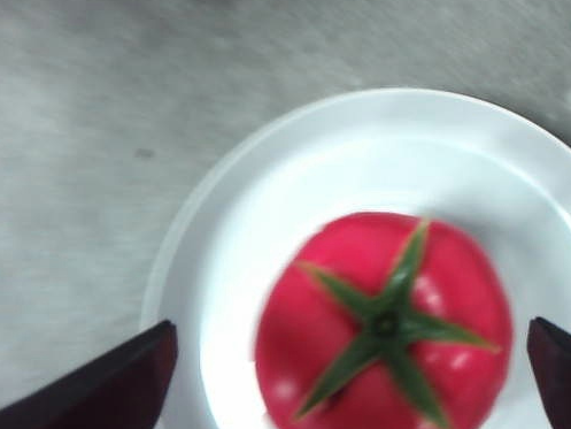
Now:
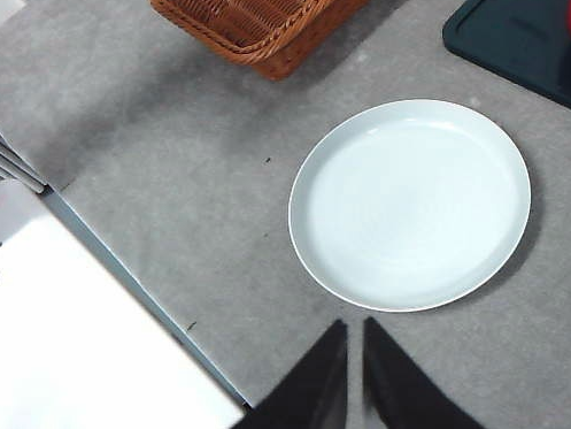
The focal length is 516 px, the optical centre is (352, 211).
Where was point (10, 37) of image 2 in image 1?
out of view
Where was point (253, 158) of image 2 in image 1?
[121, 144]
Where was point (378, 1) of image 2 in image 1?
out of view
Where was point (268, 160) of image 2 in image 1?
[147, 155]
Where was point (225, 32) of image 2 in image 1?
out of view
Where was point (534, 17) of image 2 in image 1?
out of view
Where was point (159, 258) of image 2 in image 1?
out of view
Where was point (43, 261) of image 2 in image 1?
out of view
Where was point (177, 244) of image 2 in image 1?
out of view
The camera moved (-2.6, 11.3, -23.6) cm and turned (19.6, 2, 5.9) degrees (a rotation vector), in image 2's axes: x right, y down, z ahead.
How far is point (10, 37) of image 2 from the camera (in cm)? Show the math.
Same point in image 1: out of view, so can't triangulate
Estimated depth ≈ 68.0 cm
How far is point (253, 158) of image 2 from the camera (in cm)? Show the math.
Same point in image 1: (121, 144)
Lens distortion: small
With the camera's turn undone = (121, 144) rotated by (-19.6, -2, -5.9) degrees = (97, 349)
Parallax in y = 349 - 158 = 191 px
Pixels from centre = 349 - 211 = 138 px
Depth = (focal length * move down - pixels from centre * move ahead) / parallax = (516 * 11.3 - 138 * (-23.6)) / 191 = (5830.8 - (-3256.8)) / 191 = 9087.6 / 191 = 47.6 cm
